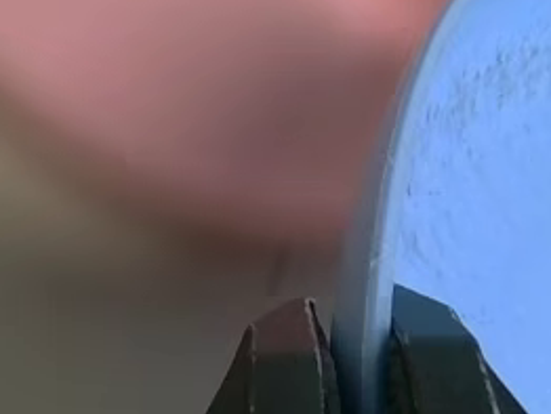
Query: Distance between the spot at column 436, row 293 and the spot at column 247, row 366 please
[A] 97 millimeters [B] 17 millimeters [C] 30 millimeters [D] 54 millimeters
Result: D
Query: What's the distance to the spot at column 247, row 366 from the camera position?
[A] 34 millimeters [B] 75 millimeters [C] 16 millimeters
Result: B
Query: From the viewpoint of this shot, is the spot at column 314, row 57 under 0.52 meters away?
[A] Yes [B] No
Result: A
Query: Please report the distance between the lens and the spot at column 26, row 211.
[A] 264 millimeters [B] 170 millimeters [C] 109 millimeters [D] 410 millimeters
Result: B
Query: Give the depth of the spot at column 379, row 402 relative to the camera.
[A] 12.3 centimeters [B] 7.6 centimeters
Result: B
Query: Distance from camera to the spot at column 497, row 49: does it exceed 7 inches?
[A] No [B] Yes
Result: A
